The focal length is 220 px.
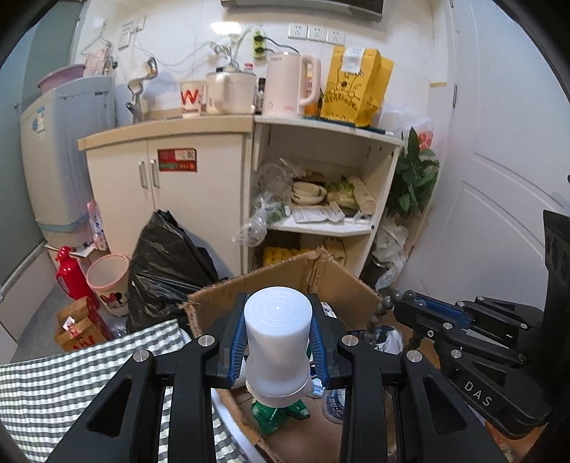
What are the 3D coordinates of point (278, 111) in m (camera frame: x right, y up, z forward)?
(0.004, 0.420, 0.603)

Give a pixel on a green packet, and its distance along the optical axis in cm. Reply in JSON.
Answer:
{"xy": [274, 413], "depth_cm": 23.0}

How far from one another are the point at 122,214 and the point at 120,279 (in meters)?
0.270

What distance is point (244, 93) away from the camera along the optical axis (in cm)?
55.4

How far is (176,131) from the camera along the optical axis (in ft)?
1.788

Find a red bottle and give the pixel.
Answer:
[71, 274]

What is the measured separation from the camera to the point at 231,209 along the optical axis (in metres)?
0.704

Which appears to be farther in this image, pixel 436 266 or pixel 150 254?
pixel 436 266

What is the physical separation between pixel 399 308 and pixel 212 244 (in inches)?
28.46

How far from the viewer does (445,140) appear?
0.679 m

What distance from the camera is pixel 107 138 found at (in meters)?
0.540

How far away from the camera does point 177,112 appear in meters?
0.852

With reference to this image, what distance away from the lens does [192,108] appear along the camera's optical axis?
22.03 inches

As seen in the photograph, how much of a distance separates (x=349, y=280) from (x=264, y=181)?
0.577m

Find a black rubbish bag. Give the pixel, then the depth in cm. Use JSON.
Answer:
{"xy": [160, 263], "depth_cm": 67.4}

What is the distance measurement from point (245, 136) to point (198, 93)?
22.6cm

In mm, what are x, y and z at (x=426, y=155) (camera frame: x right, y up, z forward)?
(592, 351, 668)

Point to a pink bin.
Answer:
[108, 281]

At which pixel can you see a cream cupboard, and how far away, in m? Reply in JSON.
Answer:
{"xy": [178, 177], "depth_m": 0.646}

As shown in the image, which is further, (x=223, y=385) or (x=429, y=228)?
(x=429, y=228)

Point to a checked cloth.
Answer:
[71, 377]

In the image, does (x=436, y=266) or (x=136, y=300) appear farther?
(x=436, y=266)

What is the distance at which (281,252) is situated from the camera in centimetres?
106.9
